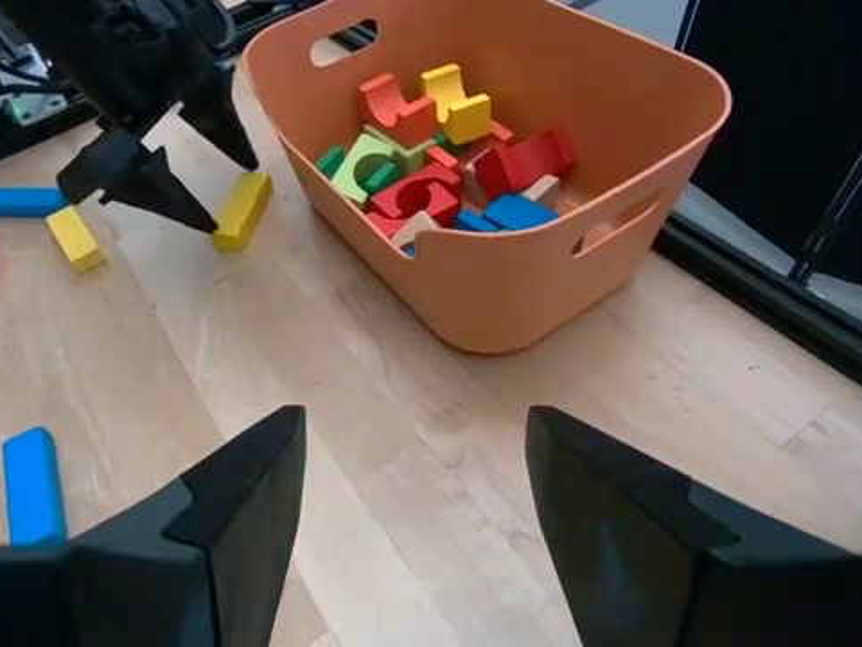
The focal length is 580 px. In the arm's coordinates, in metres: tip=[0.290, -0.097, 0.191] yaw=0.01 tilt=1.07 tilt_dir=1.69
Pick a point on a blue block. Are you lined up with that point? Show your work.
Blue block: pixel (36, 514)
Going straight down, the gripper lands: below the image
Gap right in the image ~ -0.226 m
Gap up in the image ~ 0.068 m
Image right, in the arm's axes = (cos(yaw), sin(yaw)) = (cos(0.01), sin(0.01)) = (1.000, 0.010)
Image up, in the arm's axes = (-sin(yaw), cos(yaw)) = (-0.010, 1.000)
Move = gap right * image right + gap up * image up = -0.226 * (1.000, 0.010) + 0.068 * (-0.010, 1.000) = (-0.227, 0.066) m
Goal = tip + move = (0.290, -0.097) + (-0.227, 0.066) = (0.063, -0.031) m
Distance to move = sqrt((-0.227)**2 + 0.066**2) = 0.236 m
Lined up (within 0.02 m)? 0.236 >= 0.02, so no
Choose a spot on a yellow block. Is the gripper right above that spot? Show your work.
Yellow block: pixel (252, 191)
Going straight down, the gripper lands: below the image
Gap right in the image ~ -0.134 m
Gap up in the image ~ 0.325 m
Image right, in the arm's axes = (cos(yaw), sin(yaw)) = (cos(0.01), sin(0.01)) = (1.000, 0.010)
Image up, in the arm's axes = (-sin(yaw), cos(yaw)) = (-0.010, 1.000)
Move = gap right * image right + gap up * image up = -0.134 * (1.000, 0.010) + 0.325 * (-0.010, 1.000) = (-0.137, 0.324) m
Goal = tip + move = (0.290, -0.097) + (-0.137, 0.324) = (0.153, 0.227) m
Distance to move = sqrt((-0.137)**2 + 0.324**2) = 0.352 m
Lined up (within 0.02 m)? 0.352 >= 0.02, so no
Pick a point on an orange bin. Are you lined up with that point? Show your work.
Orange bin: pixel (570, 74)
Going straight down, the gripper lands: below the image
Gap right in the image ~ 0.106 m
Gap up in the image ~ 0.315 m
Image right, in the arm's axes = (cos(yaw), sin(yaw)) = (cos(0.01), sin(0.01)) = (1.000, 0.010)
Image up, in the arm's axes = (-sin(yaw), cos(yaw)) = (-0.010, 1.000)
Move = gap right * image right + gap up * image up = 0.106 * (1.000, 0.010) + 0.315 * (-0.010, 1.000) = (0.103, 0.316) m
Goal = tip + move = (0.290, -0.097) + (0.103, 0.316) = (0.393, 0.219) m
Distance to move = sqrt(0.103**2 + 0.316**2) = 0.332 m
Lined up (within 0.02 m)? 0.332 >= 0.02, so no
